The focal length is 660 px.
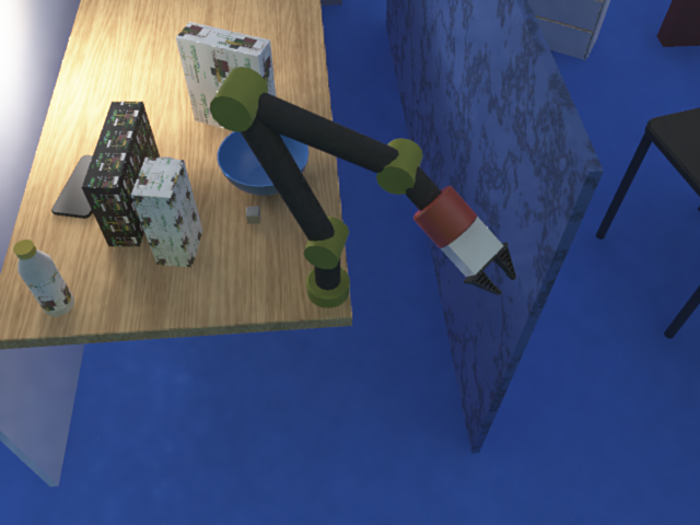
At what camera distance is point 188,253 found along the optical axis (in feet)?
3.768

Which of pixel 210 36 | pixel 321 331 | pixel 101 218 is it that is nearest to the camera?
pixel 101 218

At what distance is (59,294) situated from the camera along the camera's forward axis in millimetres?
1081

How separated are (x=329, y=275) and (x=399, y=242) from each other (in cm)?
101.5

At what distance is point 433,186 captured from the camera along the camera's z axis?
97.0 centimetres

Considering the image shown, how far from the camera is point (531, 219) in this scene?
1.100 m

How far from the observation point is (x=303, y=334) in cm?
186.2

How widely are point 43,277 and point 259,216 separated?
0.388m

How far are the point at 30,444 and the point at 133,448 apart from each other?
26.7 cm

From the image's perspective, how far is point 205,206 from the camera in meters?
1.267

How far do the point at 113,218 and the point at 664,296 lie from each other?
157.9 cm

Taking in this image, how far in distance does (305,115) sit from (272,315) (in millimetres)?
380

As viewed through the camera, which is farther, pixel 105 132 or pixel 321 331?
pixel 321 331

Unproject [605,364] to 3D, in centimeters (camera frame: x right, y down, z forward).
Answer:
(70.4, 28.2, 181.1)

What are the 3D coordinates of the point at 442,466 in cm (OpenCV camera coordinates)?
(23.0, 50.8, 163.5)

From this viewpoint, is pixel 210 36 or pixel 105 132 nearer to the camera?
pixel 105 132

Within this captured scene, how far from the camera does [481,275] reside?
0.992 metres

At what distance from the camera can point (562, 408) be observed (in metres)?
1.731

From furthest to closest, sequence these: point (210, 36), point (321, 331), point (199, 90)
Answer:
point (321, 331) > point (199, 90) > point (210, 36)

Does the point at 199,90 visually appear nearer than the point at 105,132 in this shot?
No

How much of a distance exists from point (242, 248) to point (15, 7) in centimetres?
87.3

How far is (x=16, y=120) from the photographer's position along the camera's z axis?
1494 mm

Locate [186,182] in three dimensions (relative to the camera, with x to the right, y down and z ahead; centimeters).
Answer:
(-27.5, -13.5, 110.5)
